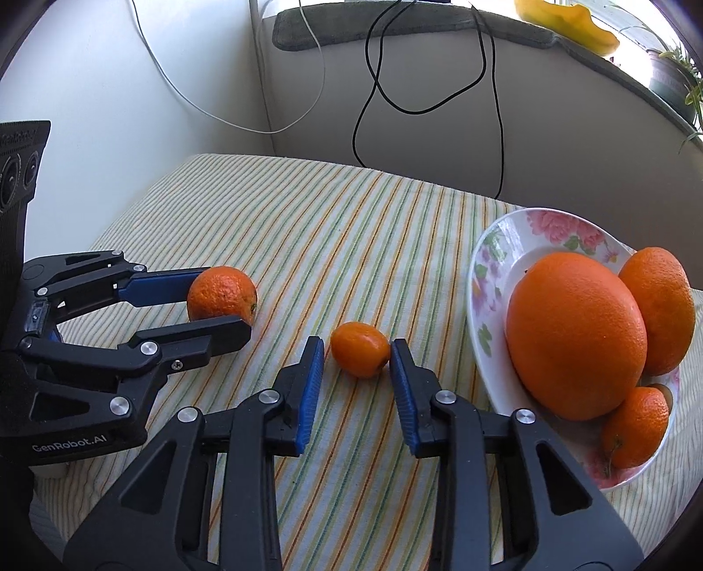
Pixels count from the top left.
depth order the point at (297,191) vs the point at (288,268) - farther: point at (297,191)
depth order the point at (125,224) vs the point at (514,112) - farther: point at (514,112)
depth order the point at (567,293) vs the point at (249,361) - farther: point at (249,361)
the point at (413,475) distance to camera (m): 0.092
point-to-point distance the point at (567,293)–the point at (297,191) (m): 0.208
